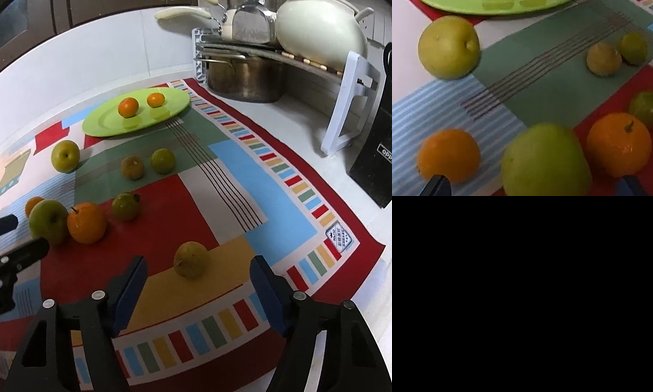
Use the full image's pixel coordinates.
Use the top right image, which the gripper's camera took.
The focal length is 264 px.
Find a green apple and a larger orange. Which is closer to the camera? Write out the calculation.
Green apple: pixel (545, 169), depth ≈ 11.8 cm
Larger orange: pixel (620, 144), depth ≈ 14.1 cm
Compare the depths: 11.8 < 14.1
Closer: green apple
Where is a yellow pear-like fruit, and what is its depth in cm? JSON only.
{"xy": [449, 52], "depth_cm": 17.8}
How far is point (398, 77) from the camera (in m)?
0.208
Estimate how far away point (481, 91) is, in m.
0.201
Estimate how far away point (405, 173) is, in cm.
15.5
